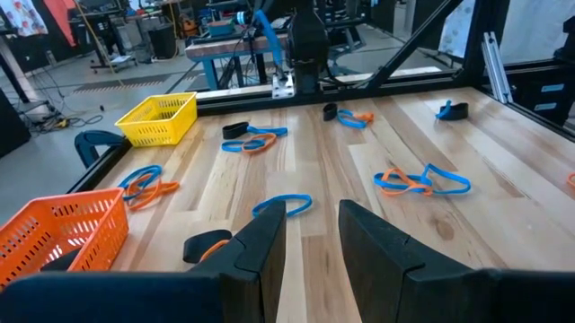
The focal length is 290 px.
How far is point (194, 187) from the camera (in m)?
0.43
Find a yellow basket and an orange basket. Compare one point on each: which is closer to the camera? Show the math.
Yellow basket: at (154, 125), depth ≈ 52.7 cm
Orange basket: at (65, 222), depth ≈ 35.2 cm
Compare the depths: 35.2 < 52.7
Answer: orange basket
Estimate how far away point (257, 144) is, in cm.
51.6
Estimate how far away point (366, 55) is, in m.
3.68
